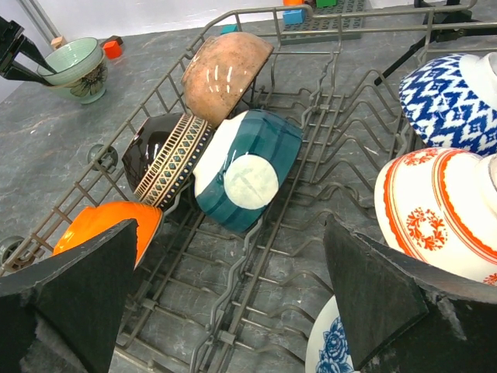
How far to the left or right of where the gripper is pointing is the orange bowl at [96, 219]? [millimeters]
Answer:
left by 110 millimeters
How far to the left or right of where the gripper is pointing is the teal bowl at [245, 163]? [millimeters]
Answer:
right by 11 millimeters
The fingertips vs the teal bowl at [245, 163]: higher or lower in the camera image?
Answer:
lower
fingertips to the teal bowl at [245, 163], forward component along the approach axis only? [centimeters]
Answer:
9.2 centimeters
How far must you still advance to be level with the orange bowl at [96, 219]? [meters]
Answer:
0.071 meters
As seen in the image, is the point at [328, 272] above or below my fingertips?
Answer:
below
